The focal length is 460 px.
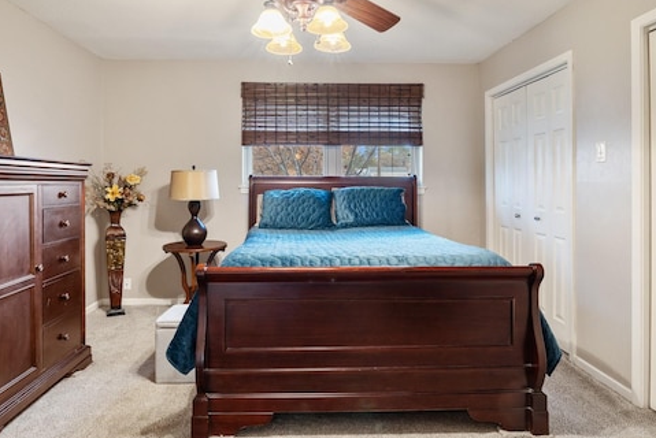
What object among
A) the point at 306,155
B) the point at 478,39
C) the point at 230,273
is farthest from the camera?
the point at 306,155

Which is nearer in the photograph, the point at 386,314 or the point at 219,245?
the point at 386,314

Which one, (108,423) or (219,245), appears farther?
(219,245)

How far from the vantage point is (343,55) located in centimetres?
414

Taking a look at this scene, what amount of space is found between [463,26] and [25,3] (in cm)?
304

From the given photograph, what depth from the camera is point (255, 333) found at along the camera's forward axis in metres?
2.02

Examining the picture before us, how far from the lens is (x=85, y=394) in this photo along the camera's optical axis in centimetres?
240

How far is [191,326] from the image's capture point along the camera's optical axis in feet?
6.87

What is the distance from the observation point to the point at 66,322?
2.57m

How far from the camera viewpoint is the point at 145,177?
4266mm

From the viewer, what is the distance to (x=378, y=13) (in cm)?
231

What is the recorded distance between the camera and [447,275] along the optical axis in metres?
2.03

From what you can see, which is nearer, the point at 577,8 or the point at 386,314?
the point at 386,314

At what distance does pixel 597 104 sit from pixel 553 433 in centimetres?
182

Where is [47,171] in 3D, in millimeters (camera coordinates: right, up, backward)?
(-1460, 245, -2327)

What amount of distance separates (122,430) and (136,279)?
7.97 ft

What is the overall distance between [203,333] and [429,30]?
2.81 m

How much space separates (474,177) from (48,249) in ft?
11.9

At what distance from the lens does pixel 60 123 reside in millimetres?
3552

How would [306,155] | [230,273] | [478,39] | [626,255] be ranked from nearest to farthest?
[230,273] < [626,255] < [478,39] < [306,155]

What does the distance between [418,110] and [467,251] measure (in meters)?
2.46

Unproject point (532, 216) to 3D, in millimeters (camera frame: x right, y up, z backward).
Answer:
(1548, 14, -3508)

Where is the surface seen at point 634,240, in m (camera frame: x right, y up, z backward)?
(1.57, -0.11, -2.38)
